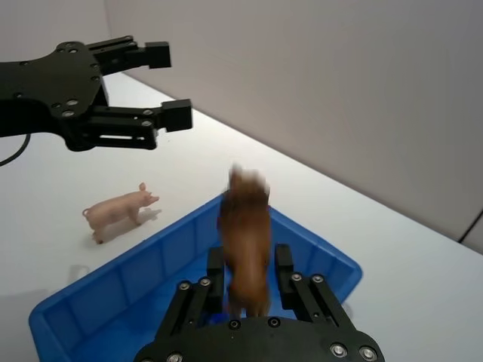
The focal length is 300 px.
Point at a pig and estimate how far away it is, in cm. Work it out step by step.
Position in the image: (109, 211)
Endpoints: (91, 227), (155, 196)
Size in pixels = sqrt((155 - 91)**2 + (227 - 196)**2) = 71 px
Physical size ~ 8.9 cm
Distance from the camera = focal length * physical size / size in pixels = 300 * 8.9 / 71 = 37.6 cm
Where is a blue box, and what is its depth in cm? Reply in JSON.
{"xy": [101, 318], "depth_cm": 28.3}
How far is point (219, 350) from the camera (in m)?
0.10
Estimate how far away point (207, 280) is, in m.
0.15
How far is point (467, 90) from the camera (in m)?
0.36
